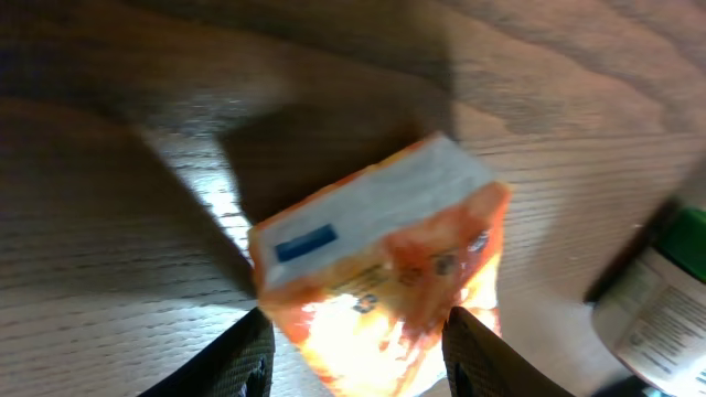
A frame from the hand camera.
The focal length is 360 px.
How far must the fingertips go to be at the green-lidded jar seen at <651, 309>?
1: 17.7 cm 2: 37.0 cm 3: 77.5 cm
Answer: 1
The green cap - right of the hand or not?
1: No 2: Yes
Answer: 2
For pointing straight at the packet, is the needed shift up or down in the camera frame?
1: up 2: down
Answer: 1
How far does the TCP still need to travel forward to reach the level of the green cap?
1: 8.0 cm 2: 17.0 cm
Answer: 1
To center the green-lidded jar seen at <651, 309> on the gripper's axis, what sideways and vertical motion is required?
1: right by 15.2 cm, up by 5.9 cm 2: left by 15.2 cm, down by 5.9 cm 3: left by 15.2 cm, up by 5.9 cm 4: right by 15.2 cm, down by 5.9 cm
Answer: 4
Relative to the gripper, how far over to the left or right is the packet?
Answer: Right by 0.5 cm.
